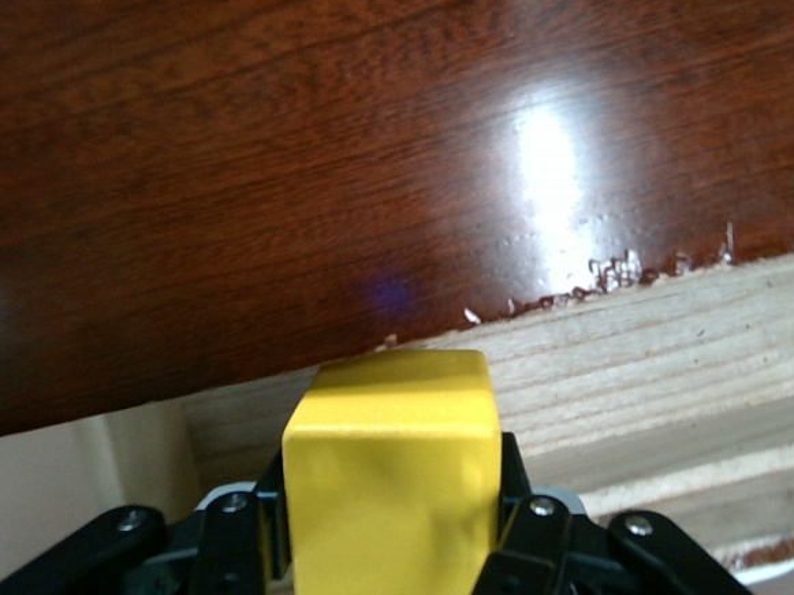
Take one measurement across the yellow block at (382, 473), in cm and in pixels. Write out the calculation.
Actual span ~ 4.9 cm
Endpoints: (284, 473), (499, 473)
Apparent span = 499 - 284 = 215 px
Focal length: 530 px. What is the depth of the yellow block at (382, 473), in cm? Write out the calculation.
Depth = focal length * actual span / apparent span = 530 * 4.9 / 215 = 12.1 cm
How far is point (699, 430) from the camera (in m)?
0.212
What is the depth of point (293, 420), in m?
0.123
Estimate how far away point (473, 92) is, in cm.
13.1
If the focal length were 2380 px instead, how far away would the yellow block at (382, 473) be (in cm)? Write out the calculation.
Depth = focal length * actual span / apparent span = 2380 * 4.9 / 215 = 54.2 cm
